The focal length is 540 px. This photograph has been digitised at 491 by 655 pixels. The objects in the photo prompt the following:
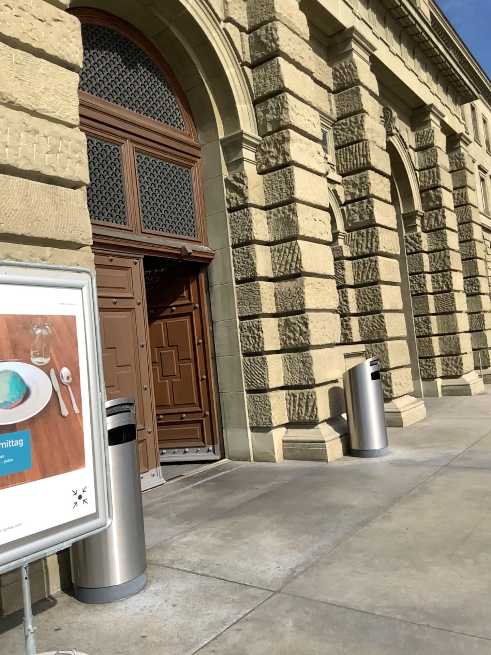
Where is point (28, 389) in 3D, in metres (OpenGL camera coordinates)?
(-1.04, -0.33, -2.60)

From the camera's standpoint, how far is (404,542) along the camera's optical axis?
386 cm

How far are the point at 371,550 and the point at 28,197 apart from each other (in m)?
3.58

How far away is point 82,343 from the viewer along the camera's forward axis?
2.88m

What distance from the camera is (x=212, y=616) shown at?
3.07 meters

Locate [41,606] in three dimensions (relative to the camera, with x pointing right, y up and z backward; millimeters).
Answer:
(-1253, -1761, -3344)

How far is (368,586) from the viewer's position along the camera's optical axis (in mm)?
3352

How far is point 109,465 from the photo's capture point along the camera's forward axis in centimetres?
296

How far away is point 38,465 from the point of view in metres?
2.63

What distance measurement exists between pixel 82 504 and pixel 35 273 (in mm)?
1206

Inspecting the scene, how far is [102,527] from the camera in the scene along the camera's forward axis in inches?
115

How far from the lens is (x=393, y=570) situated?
11.5 feet

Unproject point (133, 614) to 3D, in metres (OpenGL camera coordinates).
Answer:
(-0.65, -1.70, -3.15)

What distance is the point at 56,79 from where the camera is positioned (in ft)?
14.5
